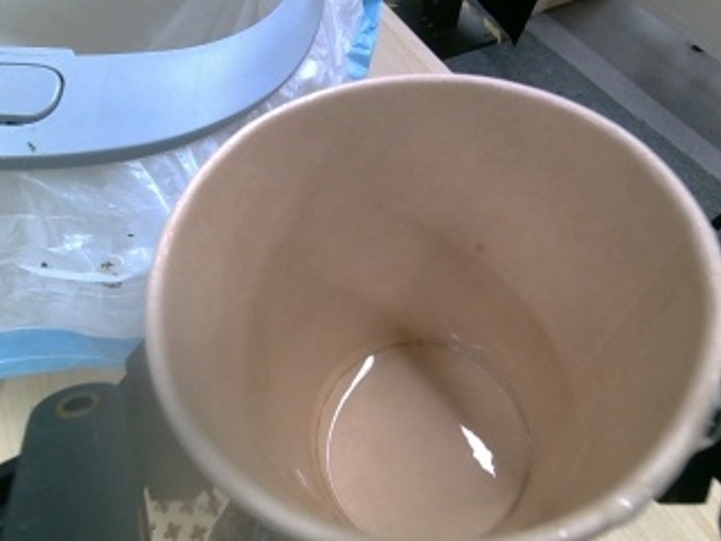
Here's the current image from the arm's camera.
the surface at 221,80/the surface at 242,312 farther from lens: The surface at 221,80.
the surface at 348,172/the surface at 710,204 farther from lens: The surface at 710,204.
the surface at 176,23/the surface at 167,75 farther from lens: The surface at 176,23.
